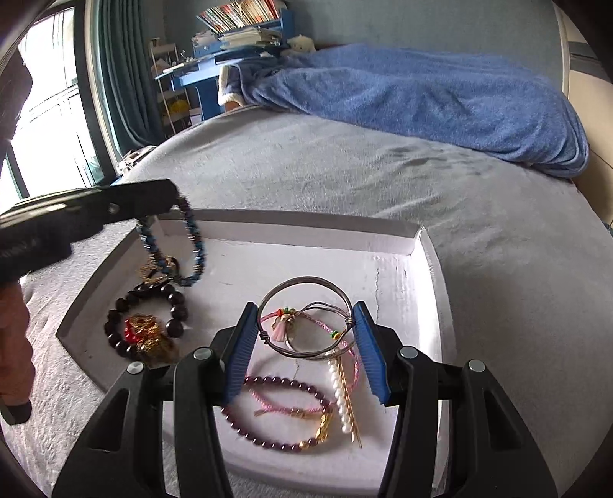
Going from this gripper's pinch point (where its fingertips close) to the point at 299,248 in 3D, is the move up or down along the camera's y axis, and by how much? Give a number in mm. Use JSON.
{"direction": "up", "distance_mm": 40}

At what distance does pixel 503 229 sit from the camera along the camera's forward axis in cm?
23.2

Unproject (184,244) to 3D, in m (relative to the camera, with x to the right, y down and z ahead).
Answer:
(-0.132, -0.008, 0.239)

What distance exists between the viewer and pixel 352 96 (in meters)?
0.630

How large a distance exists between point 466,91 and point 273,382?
883 millimetres

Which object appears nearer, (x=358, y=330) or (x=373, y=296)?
(x=358, y=330)

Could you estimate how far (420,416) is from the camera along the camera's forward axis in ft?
0.151

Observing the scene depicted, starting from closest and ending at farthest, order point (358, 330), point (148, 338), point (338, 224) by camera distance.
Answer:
point (358, 330) < point (148, 338) < point (338, 224)

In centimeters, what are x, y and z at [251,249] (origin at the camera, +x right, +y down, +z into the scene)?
(-5.0, -0.2, 22.4)

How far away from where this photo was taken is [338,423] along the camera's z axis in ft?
0.358

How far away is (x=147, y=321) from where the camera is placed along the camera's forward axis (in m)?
0.154

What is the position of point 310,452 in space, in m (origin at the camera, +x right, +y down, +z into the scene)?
(0.004, 0.113, 0.097)

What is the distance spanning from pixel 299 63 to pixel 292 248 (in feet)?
3.385

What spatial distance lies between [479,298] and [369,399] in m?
0.135

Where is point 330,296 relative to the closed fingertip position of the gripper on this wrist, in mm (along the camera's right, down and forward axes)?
(20, -2, 50)

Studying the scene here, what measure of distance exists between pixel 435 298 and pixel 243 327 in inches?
4.71

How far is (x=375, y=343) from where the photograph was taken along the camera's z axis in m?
0.082

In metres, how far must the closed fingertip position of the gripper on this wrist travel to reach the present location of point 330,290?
0.057

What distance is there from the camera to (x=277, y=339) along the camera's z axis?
0.150m

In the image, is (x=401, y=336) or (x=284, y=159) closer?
(x=401, y=336)

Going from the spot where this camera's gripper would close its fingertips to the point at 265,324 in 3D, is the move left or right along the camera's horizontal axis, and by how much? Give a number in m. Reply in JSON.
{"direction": "left", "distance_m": 0.029}

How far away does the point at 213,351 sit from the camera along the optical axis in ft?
0.250

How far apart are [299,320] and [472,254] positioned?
0.641ft

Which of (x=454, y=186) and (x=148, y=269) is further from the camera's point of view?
(x=454, y=186)

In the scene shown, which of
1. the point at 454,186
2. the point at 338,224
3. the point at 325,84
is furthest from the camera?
the point at 325,84

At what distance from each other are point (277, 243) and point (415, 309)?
13.7 cm

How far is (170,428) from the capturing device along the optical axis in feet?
0.340
